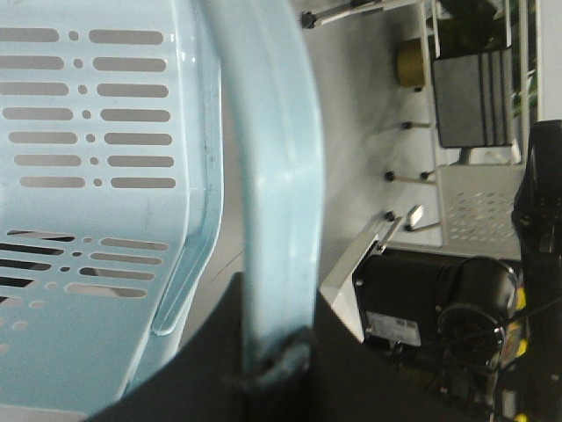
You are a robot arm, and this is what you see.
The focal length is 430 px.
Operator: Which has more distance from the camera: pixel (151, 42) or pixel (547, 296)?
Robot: pixel (547, 296)
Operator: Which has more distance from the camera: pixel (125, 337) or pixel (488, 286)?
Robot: pixel (488, 286)
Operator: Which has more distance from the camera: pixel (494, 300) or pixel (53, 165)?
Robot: pixel (494, 300)
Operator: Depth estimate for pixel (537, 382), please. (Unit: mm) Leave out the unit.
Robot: 428
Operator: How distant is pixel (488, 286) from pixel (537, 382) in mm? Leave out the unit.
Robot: 102
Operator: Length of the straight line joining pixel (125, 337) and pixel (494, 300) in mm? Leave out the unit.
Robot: 391
